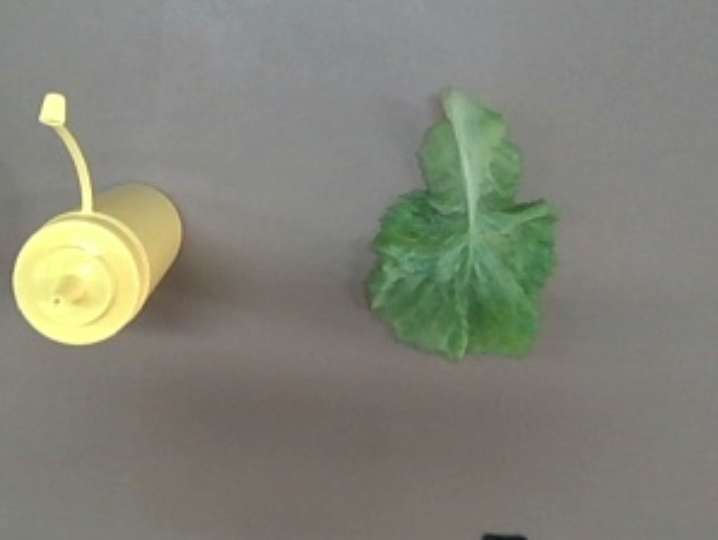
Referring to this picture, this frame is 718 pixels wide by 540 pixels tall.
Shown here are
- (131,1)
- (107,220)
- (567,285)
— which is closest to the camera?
(107,220)

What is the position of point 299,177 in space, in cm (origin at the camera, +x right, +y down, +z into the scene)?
(-3.9, -6.0, 59.4)

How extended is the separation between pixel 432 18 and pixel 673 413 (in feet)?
0.989

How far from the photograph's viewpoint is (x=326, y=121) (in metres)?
0.588

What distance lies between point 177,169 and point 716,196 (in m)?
0.344

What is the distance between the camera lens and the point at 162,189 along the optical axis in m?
0.590

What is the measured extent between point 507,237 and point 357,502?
0.204 m

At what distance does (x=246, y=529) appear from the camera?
63.7 cm

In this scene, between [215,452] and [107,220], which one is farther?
[215,452]

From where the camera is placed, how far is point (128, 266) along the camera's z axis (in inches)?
16.76

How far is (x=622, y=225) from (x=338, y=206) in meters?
0.182

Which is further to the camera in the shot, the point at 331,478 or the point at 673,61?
the point at 331,478

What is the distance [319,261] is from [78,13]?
0.722 ft

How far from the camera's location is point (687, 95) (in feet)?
1.958

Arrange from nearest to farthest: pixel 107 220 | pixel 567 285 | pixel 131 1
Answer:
pixel 107 220, pixel 131 1, pixel 567 285

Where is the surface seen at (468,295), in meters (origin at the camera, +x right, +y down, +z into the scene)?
(0.067, 0.015, 0.593)

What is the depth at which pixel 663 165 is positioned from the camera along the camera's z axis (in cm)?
60.4

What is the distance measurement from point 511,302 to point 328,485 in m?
0.174

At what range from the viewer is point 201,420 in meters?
0.621

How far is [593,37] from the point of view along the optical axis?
0.587 metres

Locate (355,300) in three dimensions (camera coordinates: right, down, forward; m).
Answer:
(-0.004, 0.019, 0.611)

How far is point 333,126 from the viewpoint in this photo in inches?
23.21

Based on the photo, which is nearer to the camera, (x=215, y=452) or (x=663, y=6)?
(x=663, y=6)
